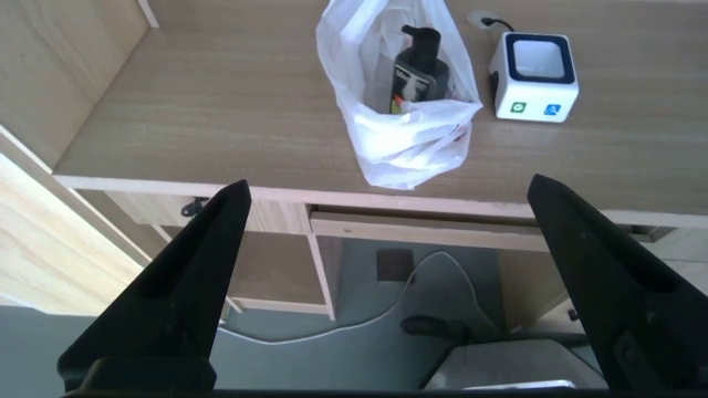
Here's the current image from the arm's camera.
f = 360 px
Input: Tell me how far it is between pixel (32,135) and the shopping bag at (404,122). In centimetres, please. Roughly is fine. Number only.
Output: 45
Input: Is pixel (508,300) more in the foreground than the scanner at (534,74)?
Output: No.
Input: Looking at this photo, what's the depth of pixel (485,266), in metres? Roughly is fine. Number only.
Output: 1.15
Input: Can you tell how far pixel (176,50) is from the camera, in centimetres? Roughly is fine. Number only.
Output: 61
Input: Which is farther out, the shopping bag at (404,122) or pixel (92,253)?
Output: pixel (92,253)
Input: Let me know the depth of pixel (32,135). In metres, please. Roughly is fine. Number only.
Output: 0.44
